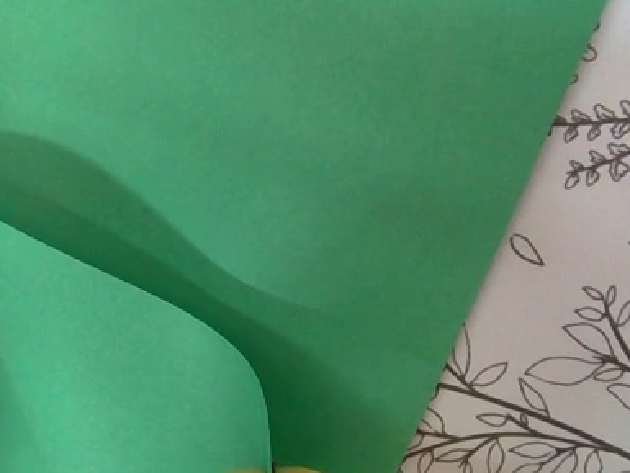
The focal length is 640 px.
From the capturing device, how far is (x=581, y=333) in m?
0.092

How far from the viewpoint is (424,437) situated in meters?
0.098

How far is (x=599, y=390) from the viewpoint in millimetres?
92

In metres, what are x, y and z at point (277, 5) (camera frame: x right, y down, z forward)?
(-0.006, -0.034, 0.095)

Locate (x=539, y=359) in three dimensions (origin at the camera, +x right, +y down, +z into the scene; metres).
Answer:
(0.032, 0.018, 0.093)

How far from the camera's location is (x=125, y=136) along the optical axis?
0.102 meters

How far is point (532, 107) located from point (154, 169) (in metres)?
0.057

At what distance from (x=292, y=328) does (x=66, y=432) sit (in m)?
0.045

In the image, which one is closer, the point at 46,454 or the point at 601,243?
the point at 601,243

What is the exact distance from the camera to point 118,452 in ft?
0.341

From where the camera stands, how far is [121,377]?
0.334 ft

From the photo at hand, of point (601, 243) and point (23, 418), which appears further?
point (23, 418)

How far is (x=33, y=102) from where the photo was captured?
0.346 feet

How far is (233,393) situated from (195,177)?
3.4 cm

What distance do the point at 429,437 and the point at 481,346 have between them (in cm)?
1.7

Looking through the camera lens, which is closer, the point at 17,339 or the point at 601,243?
the point at 601,243

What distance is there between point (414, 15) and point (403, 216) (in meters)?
0.028

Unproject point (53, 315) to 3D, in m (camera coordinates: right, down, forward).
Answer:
(-0.045, 0.013, 0.105)

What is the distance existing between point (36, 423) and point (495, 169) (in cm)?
9.0

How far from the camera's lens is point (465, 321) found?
0.095 m

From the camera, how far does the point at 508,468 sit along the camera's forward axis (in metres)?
0.096
